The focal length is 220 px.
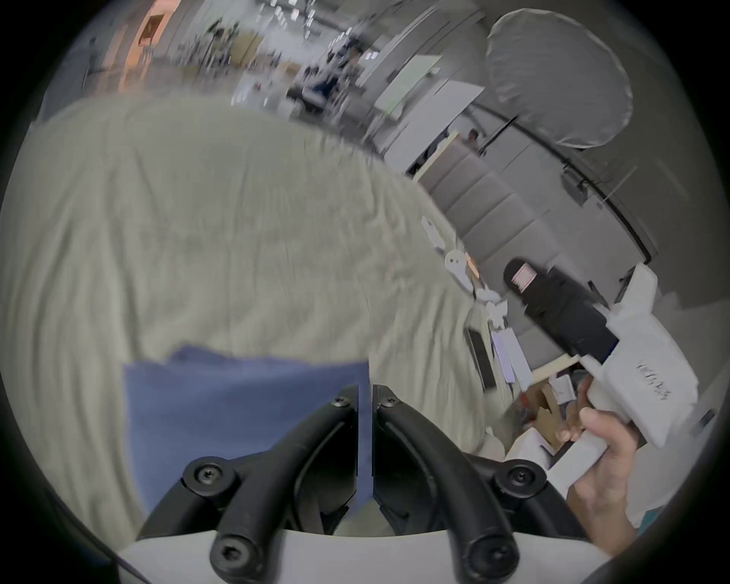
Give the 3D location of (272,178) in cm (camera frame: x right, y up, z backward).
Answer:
(-18.6, 23.1, -37.1)

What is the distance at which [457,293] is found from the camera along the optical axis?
0.58 metres

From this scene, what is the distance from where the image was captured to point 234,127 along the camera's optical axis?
400 millimetres

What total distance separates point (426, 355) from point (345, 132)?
406.6 cm

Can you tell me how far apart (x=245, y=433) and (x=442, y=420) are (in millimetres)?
281

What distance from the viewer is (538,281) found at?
15.2 cm

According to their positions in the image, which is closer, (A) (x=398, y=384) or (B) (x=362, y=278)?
(A) (x=398, y=384)

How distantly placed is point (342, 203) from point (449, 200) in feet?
2.30

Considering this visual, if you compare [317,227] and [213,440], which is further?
[317,227]

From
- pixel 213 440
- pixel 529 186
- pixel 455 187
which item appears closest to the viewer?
pixel 213 440

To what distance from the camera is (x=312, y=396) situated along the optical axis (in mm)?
207

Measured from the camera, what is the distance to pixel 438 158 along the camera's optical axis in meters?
1.00

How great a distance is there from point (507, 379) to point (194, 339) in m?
0.67

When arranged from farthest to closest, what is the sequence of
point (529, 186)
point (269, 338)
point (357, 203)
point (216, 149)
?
point (529, 186) → point (357, 203) → point (216, 149) → point (269, 338)

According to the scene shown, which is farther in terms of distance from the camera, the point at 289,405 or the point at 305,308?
the point at 305,308

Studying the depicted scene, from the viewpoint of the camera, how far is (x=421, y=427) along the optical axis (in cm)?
6.7

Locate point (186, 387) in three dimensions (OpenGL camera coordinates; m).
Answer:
(-0.159, -0.084, -0.137)

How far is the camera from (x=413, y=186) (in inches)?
39.70

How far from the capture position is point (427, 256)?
0.59m

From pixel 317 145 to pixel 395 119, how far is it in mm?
3283

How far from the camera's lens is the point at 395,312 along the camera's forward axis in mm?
368

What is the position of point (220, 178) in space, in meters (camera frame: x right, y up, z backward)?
(-0.250, 0.197, -0.284)

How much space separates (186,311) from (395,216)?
22.80 inches
